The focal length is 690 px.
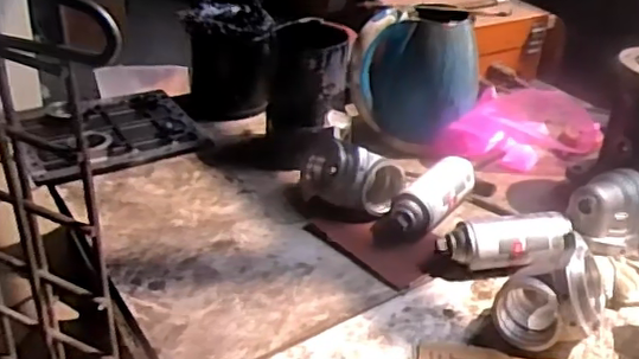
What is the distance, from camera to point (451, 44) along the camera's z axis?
0.978 metres

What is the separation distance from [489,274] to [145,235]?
415mm

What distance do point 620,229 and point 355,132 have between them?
41.4 centimetres

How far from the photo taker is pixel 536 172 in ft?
3.424

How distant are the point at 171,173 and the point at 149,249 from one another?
16.6cm

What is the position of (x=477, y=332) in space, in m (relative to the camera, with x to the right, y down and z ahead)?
(0.165, 0.159, 0.714)

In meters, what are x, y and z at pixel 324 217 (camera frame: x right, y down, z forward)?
(0.007, 0.047, 0.883)

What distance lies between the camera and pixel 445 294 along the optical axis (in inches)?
30.57

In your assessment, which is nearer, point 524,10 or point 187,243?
point 187,243

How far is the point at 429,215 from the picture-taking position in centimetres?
84.3

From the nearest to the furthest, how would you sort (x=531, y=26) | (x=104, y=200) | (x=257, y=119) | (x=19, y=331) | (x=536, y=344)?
(x=19, y=331) → (x=536, y=344) → (x=104, y=200) → (x=257, y=119) → (x=531, y=26)

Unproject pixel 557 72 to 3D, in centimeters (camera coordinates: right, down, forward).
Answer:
(84.2, -37.7, 235.1)

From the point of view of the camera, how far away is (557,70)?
2.342 meters

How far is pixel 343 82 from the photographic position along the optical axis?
0.991 m

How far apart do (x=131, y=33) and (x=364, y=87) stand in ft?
6.419

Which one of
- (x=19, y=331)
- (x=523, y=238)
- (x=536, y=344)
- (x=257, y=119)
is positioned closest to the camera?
(x=19, y=331)

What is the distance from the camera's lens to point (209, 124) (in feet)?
3.605

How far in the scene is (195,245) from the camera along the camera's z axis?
0.847 metres

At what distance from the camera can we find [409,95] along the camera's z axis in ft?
3.355

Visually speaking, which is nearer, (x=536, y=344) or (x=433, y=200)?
(x=536, y=344)

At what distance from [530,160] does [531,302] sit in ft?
1.178

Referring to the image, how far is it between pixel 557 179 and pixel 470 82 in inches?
7.84

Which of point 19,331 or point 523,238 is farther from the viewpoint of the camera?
point 523,238
